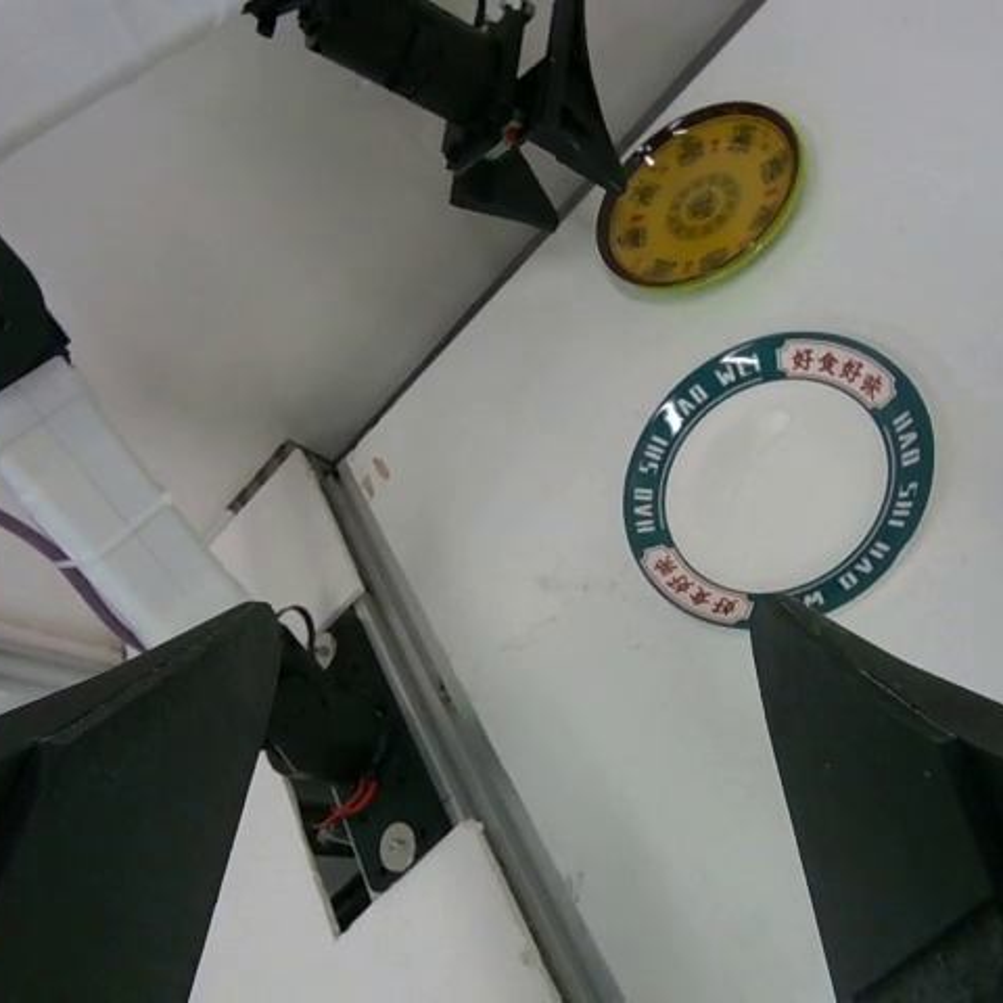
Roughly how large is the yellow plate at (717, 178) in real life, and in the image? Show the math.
True size ≈ 14.9 cm
Edge pixels: (623, 277), (782, 117)
Apparent size = √((782 - 623)² + (277 - 117)²) = 226 px
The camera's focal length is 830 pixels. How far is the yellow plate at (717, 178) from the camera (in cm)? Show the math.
Distance = focal length × true size / apparent size = 830 × 14.9 / 226 = 54.7 cm
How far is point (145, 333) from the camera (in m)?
0.652
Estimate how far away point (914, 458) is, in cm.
42.1
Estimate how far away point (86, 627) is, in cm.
78.3
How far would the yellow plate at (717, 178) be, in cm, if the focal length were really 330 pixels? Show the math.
Distance = focal length × true size / apparent size = 330 × 14.9 / 226 = 21.8 cm
